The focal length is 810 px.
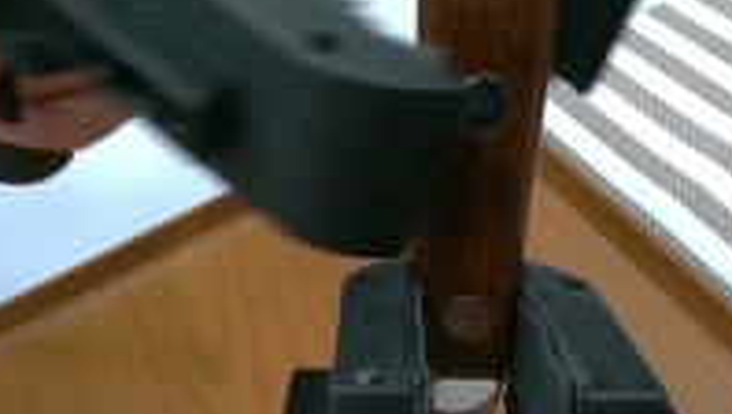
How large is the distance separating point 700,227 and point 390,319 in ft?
0.743

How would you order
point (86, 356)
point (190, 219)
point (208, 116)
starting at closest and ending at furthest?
1. point (208, 116)
2. point (86, 356)
3. point (190, 219)

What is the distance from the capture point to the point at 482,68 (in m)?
0.077

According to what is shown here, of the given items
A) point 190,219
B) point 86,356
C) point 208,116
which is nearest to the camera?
point 208,116

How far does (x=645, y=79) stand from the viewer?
33.7 centimetres

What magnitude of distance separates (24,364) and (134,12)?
0.252 m

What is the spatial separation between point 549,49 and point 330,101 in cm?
2.3

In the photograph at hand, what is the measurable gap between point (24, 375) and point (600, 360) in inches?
10.50

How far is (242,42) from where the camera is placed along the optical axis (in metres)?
0.070

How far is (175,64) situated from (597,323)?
0.157 feet

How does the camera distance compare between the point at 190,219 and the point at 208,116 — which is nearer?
the point at 208,116

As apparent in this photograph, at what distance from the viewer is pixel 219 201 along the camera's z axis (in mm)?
324

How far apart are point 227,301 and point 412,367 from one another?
0.764 feet

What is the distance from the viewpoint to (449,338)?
0.087 meters

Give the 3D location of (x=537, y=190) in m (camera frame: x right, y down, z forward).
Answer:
(0.064, -0.006, 0.300)

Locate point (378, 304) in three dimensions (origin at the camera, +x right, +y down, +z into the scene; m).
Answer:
(0.001, 0.010, 0.081)

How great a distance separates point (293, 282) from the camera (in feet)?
0.965

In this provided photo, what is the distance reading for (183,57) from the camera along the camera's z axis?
0.075 m

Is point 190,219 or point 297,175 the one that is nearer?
point 297,175

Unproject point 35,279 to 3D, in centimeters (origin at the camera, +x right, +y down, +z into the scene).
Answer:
(-13.6, 3.0, 33.3)

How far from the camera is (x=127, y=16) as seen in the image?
0.258 ft

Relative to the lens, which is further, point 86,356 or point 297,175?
point 86,356

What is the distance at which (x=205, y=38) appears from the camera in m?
0.074
